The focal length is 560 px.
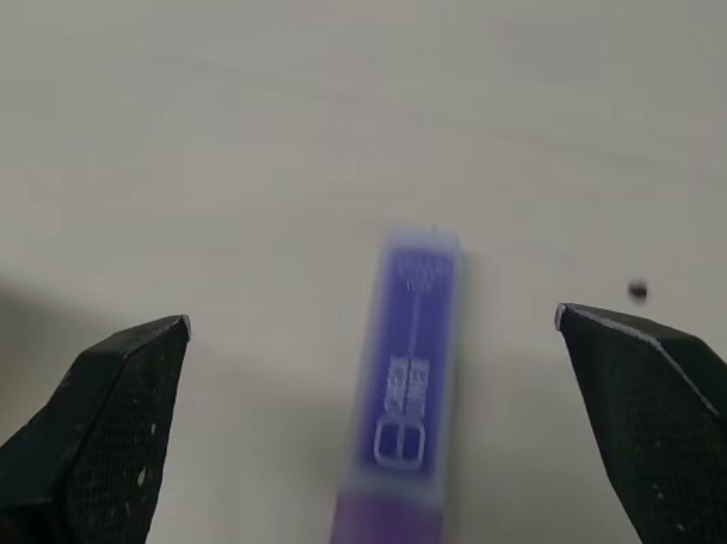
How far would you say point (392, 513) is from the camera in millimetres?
126

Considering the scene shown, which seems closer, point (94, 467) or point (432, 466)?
point (94, 467)

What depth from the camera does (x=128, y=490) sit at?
71 mm

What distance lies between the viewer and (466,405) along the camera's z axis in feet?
0.496

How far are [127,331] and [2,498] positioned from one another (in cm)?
3.8

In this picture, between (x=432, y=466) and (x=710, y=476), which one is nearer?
(x=710, y=476)

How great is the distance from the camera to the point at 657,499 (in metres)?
0.076

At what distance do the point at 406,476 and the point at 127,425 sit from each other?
0.076m

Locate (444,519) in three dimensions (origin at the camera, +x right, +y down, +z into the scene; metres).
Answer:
(0.019, 0.059, 0.134)

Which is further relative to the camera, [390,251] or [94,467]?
[390,251]

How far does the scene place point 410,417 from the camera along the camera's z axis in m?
0.138

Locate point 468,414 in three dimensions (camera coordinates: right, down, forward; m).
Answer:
(0.028, 0.038, 0.150)

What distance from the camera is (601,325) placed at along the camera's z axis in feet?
0.304

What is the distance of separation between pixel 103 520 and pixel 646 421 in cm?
7.2

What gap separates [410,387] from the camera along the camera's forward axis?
5.57 inches

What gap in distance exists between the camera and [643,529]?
80mm

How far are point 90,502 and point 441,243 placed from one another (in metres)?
0.124

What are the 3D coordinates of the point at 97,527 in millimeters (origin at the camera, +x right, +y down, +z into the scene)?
(-31, 30, 63)

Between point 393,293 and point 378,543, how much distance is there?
0.210ft

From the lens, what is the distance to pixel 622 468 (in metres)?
0.084

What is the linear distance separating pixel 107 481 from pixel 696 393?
72 millimetres
